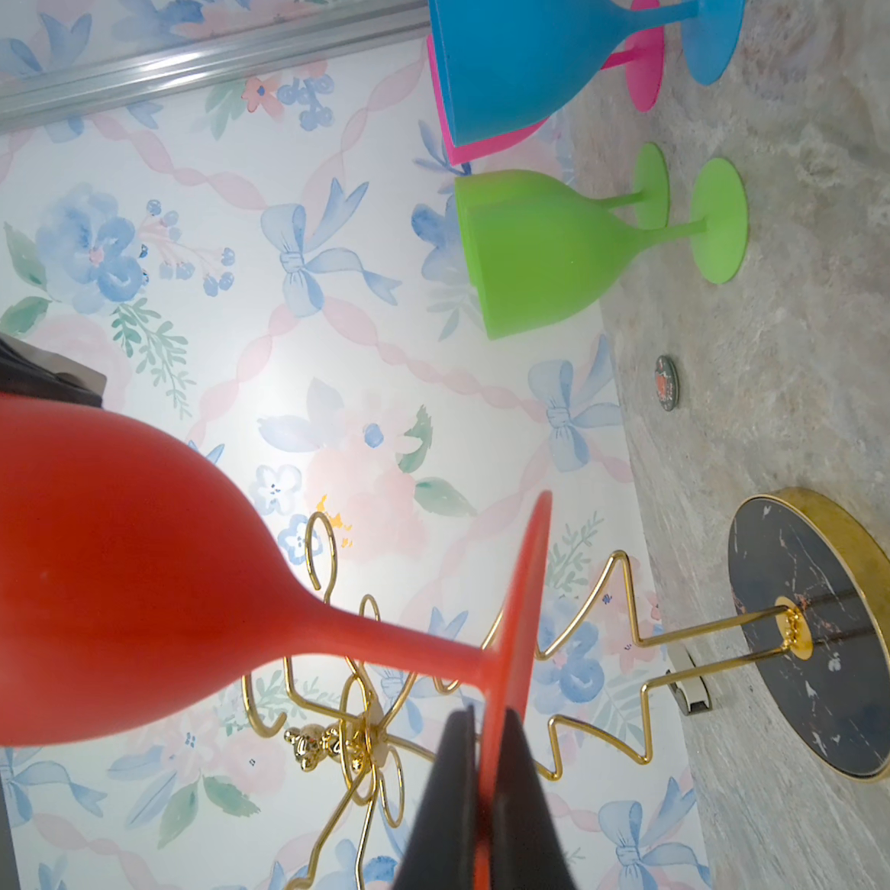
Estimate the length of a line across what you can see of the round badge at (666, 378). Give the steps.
Real size: about 4.8 cm
Opposite edges: (665, 355), (668, 410)
Size in pixels = sqrt((668 - 665)^2 + (410 - 355)^2) = 55 px
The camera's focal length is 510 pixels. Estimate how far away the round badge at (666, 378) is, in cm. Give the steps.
Distance from the camera = focal length * real size / size in pixels = 510 * 4.8 / 55 = 44.5 cm
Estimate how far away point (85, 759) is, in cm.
71.9
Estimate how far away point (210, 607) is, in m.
0.108
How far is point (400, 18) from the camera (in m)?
0.654
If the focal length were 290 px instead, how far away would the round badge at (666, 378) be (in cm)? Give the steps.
Distance from the camera = focal length * real size / size in pixels = 290 * 4.8 / 55 = 25.3 cm
